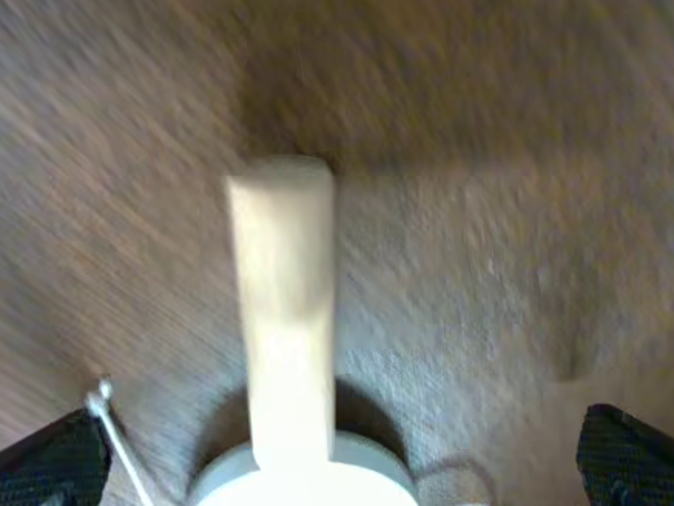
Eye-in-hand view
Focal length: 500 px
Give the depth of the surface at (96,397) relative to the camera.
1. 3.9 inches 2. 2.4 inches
1

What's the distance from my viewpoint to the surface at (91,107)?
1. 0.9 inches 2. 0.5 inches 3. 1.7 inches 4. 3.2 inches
4

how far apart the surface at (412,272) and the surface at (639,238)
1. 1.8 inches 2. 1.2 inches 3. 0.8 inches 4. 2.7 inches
1

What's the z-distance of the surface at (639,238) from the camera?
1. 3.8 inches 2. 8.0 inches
1

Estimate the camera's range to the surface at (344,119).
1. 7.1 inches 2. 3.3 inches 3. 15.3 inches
2

